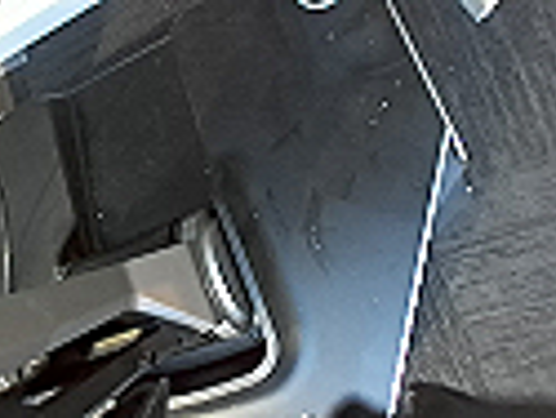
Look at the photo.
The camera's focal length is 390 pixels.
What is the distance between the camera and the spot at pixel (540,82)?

0.630 m

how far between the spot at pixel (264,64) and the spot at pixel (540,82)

0.452 m

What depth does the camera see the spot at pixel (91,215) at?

0.473 m

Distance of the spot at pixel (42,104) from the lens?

0.483 m

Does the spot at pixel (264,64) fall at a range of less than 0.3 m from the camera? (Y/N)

N

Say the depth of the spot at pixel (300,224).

0.403 m

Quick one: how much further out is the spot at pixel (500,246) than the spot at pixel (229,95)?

0.201 m

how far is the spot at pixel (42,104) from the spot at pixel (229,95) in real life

0.264 m

